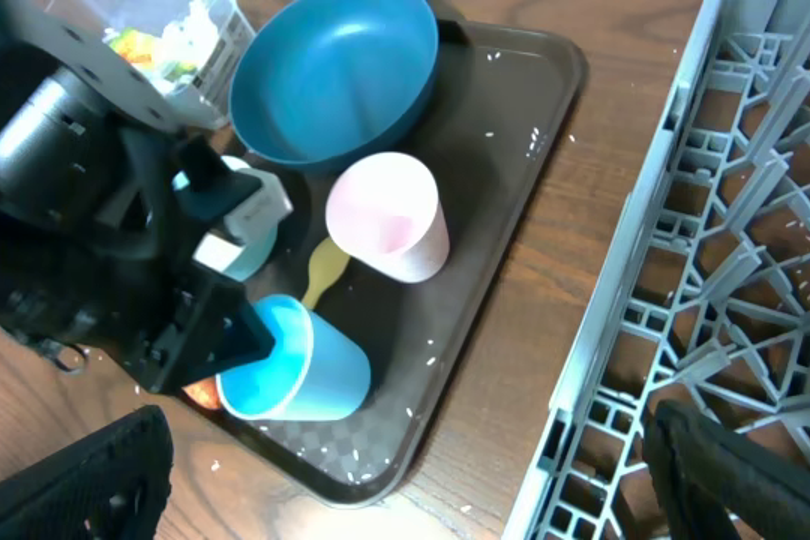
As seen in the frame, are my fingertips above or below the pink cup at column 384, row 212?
below
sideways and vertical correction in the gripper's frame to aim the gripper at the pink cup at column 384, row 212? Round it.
left: 1 centimetre, down: 4 centimetres
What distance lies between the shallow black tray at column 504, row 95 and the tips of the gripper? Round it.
38 centimetres
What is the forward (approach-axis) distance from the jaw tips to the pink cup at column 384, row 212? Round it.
27 centimetres
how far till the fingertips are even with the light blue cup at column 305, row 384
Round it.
15 centimetres
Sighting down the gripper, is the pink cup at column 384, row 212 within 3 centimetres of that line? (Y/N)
N
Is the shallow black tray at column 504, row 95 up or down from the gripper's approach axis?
up
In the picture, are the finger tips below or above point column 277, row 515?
above
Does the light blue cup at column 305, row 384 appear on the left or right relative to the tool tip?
left
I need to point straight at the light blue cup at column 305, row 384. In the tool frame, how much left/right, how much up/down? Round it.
left: 5 centimetres, down: 10 centimetres
